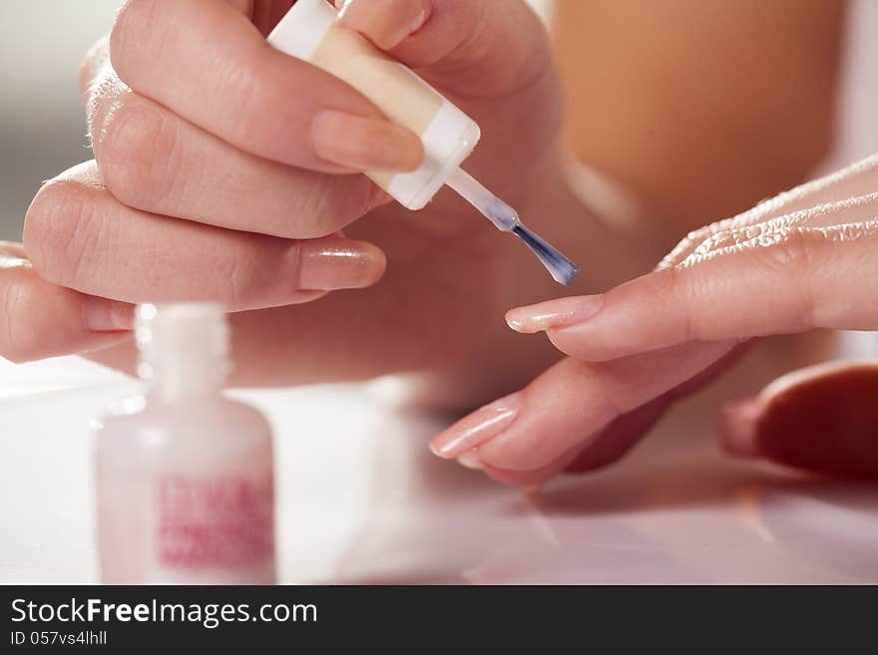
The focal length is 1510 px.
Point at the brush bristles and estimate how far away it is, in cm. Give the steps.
Location: (549, 256)
Opposite edges: (516, 226), (573, 278)
Size in pixels = sqrt((573 - 516)**2 + (278 - 226)**2) = 77 px
True size ~ 1.2 cm
Distance from the camera = focal length * true size / size in pixels = 1510 * 1.2 / 77 = 23.5 cm
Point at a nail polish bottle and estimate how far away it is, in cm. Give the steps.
Location: (184, 463)
Opposite edges: (178, 305), (190, 582)
Size in pixels = sqrt((190 - 178)**2 + (582 - 305)**2) = 277 px
True size ~ 4.3 cm
Distance from the camera = focal length * true size / size in pixels = 1510 * 4.3 / 277 = 23.4 cm
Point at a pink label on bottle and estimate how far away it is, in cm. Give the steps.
Location: (214, 520)
Opposite edges: (157, 521), (272, 519)
Size in pixels = sqrt((272 - 157)**2 + (521 - 519)**2) = 115 px
True size ~ 1.8 cm
Distance from the camera = focal length * true size / size in pixels = 1510 * 1.8 / 115 = 23.6 cm
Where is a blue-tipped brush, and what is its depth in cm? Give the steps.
Location: (512, 224)
Opposite edges: (452, 172), (574, 277)
Size in pixels = sqrt((574 - 452)**2 + (277 - 172)**2) = 161 px
True size ~ 2.5 cm
Distance from the camera = focal length * true size / size in pixels = 1510 * 2.5 / 161 = 23.4 cm
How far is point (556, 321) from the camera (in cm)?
23.7
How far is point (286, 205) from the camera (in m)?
0.238
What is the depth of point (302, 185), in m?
0.237
